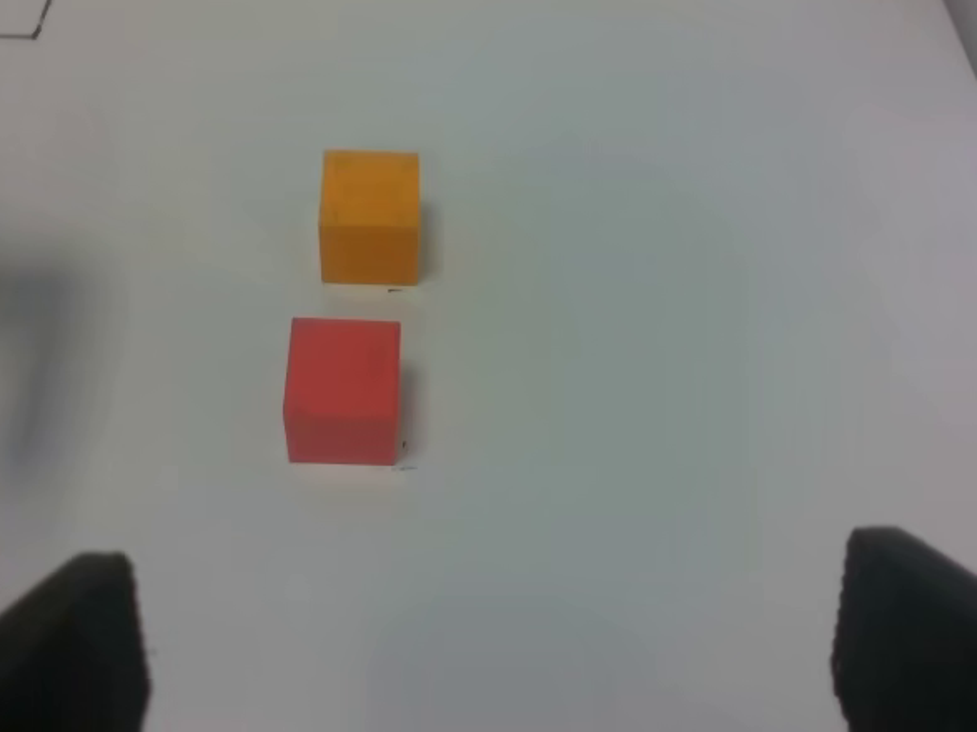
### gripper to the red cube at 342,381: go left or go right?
left

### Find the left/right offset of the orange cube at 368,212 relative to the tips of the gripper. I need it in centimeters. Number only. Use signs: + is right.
-2.6

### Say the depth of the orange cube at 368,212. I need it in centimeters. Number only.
41.2

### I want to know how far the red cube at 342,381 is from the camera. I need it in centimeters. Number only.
36.3

